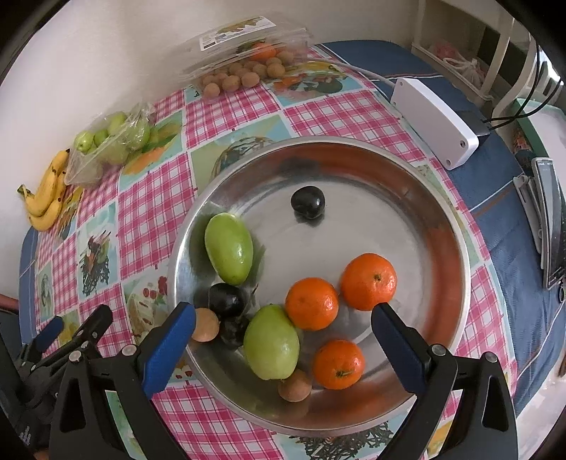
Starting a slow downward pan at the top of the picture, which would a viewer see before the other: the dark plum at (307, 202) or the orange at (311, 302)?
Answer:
The dark plum
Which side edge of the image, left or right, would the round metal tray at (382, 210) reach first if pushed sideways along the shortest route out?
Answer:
Right
